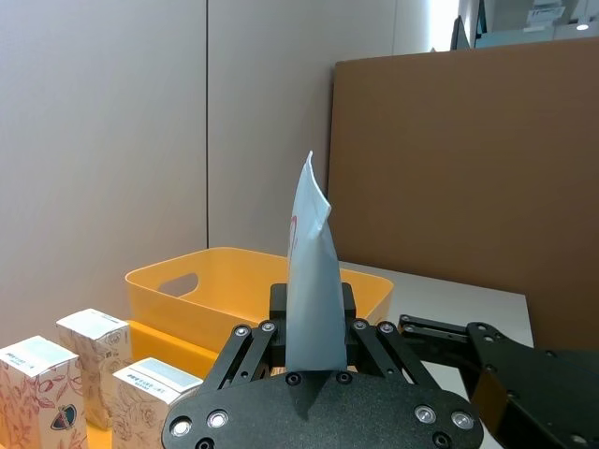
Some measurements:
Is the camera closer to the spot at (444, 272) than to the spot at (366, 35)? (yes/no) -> yes
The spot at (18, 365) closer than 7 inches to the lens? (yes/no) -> no
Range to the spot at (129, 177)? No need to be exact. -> about 19 inches
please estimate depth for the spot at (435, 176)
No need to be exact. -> about 33 inches
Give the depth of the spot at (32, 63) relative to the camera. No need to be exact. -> about 14 inches
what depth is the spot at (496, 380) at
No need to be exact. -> about 7 inches
